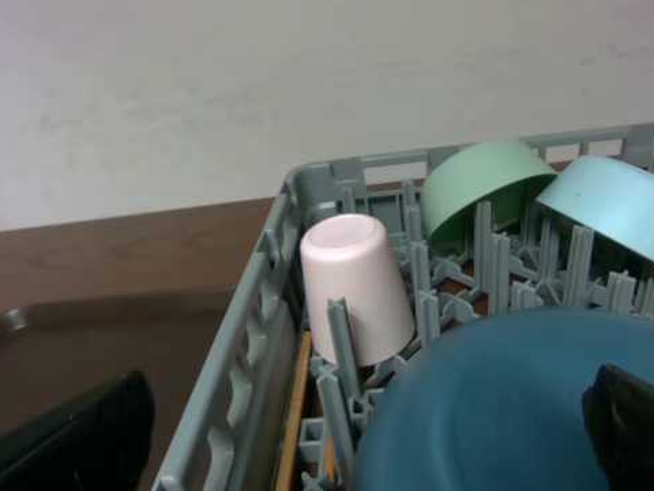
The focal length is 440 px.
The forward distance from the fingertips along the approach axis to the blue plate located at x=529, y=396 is 5.6 centimeters.
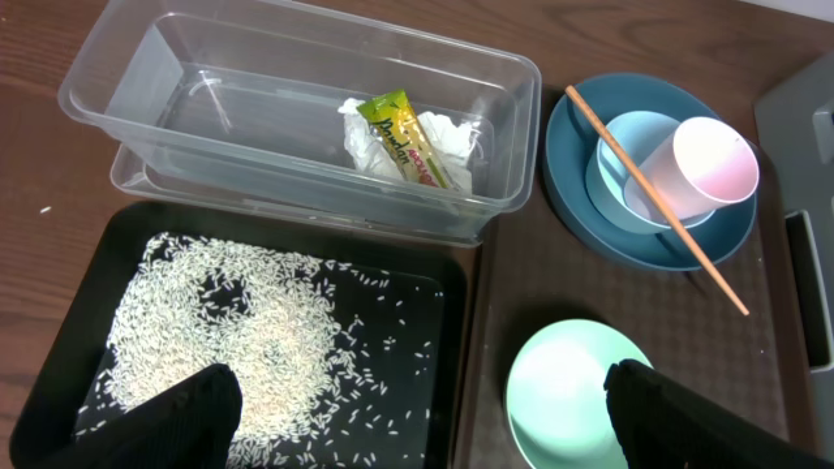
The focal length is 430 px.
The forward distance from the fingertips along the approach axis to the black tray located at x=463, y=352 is 19.2 centimeters.
